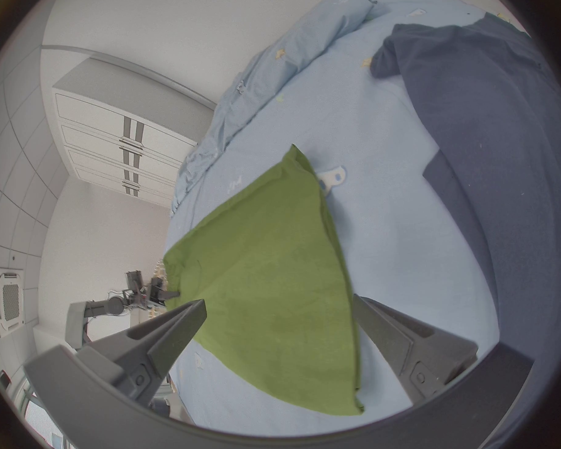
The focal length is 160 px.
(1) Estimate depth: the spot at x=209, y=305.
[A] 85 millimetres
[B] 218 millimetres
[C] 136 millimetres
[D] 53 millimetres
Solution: [B]
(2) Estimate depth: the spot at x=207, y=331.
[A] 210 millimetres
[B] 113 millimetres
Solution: [A]
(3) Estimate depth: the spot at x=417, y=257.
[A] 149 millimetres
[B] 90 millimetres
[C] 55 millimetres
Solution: [B]
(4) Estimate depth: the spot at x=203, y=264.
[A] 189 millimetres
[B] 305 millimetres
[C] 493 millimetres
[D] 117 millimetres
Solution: [B]
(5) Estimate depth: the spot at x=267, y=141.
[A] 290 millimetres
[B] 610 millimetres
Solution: [A]
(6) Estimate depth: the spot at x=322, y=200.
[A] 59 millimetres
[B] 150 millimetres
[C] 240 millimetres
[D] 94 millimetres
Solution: [B]
